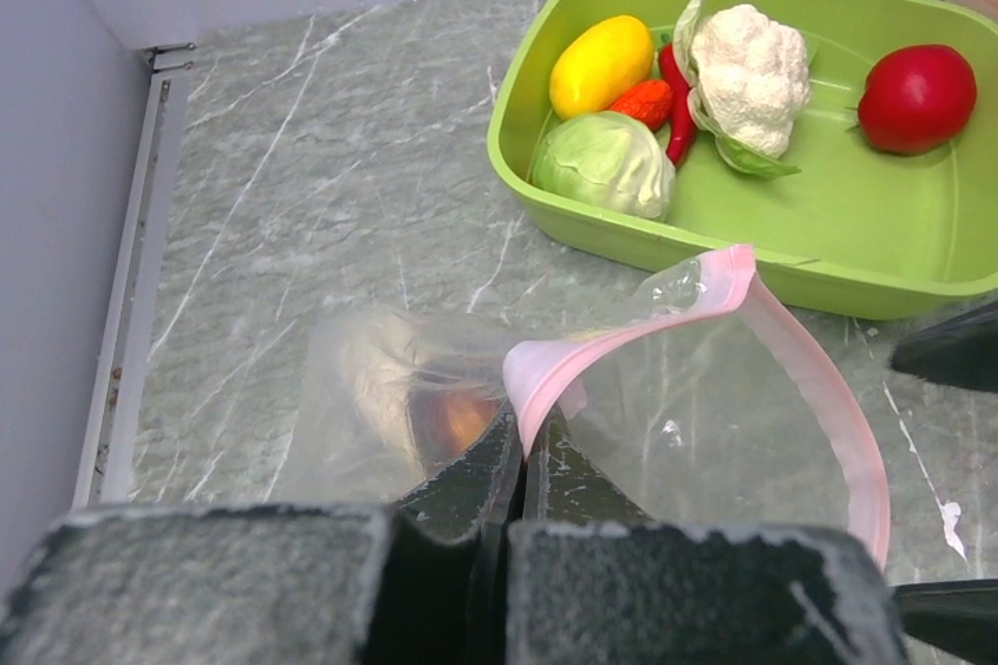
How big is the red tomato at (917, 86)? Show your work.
True size ≈ 7.7 cm
Endpoints: (917, 46), (917, 153)
Size in pixels = 153 − 46 = 107 px
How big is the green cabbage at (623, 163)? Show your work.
True size ≈ 9.2 cm
Endpoints: (542, 141), (674, 178)
Size in pixels = √((674 − 542)² + (178 − 141)²) = 137 px
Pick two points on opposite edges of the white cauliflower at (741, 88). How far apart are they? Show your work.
True size ≈ 8.9 cm
Endpoints: (692, 88), (810, 88)
Size in pixels = 810 − 692 = 118 px
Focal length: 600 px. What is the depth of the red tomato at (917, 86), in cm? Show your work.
Distance from the camera = focal length × true size ÷ size in pixels = 600 × 7.7 ÷ 107 = 43.2 cm
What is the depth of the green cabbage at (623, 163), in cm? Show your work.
Distance from the camera = focal length × true size ÷ size in pixels = 600 × 9.2 ÷ 137 = 40.3 cm
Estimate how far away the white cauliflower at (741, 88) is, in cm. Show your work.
Distance from the camera = focal length × true size ÷ size in pixels = 600 × 8.9 ÷ 118 = 45.3 cm
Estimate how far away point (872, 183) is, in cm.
47.5
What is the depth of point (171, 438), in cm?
39.9
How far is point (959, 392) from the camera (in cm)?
39.7
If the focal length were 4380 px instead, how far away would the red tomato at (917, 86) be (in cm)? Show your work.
Distance from the camera = focal length × true size ÷ size in pixels = 4380 × 7.7 ÷ 107 = 315.2 cm
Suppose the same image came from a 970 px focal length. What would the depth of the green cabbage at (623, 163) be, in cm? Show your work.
Distance from the camera = focal length × true size ÷ size in pixels = 970 × 9.2 ÷ 137 = 65.1 cm
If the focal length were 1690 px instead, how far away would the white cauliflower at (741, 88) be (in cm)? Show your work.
Distance from the camera = focal length × true size ÷ size in pixels = 1690 × 8.9 ÷ 118 = 127.5 cm
